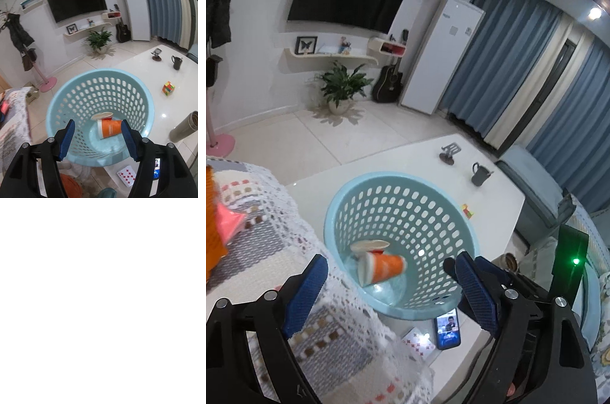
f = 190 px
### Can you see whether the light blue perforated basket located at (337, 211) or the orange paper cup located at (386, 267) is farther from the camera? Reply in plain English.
Of the light blue perforated basket located at (337, 211) and the orange paper cup located at (386, 267), the camera is farther from the orange paper cup.

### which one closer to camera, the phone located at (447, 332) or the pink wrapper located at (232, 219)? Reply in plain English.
Of the phone located at (447, 332) and the pink wrapper located at (232, 219), the camera is closer to the pink wrapper.

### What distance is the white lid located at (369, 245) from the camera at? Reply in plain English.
The distance between the lens and the white lid located at (369, 245) is 0.45 m.

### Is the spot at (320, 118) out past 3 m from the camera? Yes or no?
No.

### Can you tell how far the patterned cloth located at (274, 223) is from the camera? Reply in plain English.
The range from the camera to the patterned cloth located at (274, 223) is 0.14 m.

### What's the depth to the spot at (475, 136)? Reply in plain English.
The distance between the lens and the spot at (475, 136) is 2.48 m.

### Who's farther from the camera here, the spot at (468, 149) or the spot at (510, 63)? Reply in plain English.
Out of the spot at (468, 149) and the spot at (510, 63), the one further from the camera is the spot at (510, 63).

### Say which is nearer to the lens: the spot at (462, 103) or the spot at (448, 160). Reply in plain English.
In this photo, of the spot at (462, 103) and the spot at (448, 160), the one closer to the camera is the spot at (448, 160).

